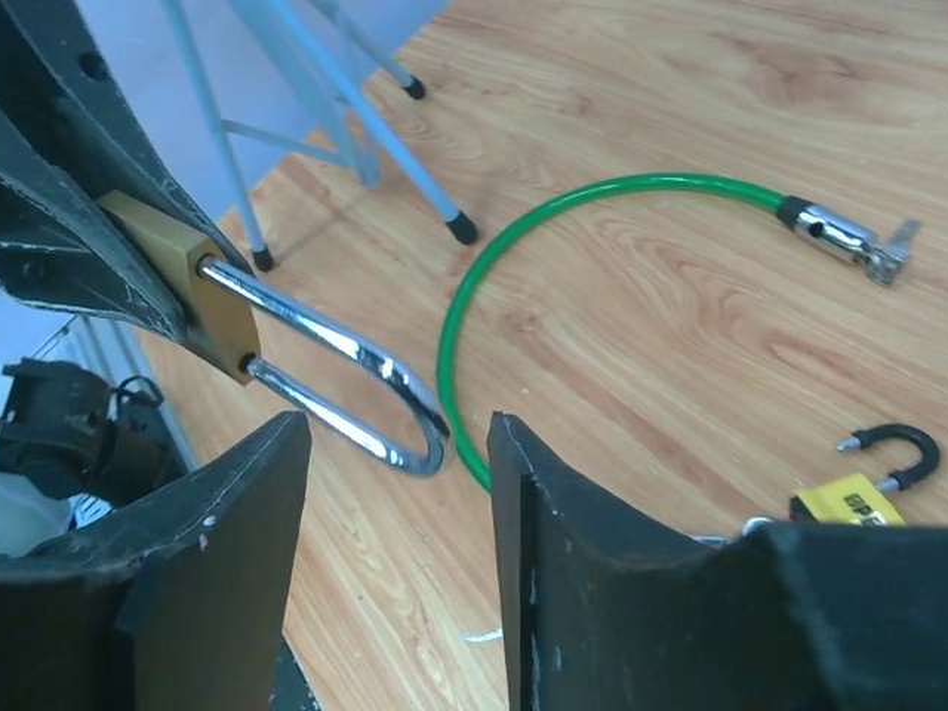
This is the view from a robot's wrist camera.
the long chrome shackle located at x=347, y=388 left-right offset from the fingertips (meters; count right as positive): -0.050
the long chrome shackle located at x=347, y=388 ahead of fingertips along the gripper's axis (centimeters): 22.6
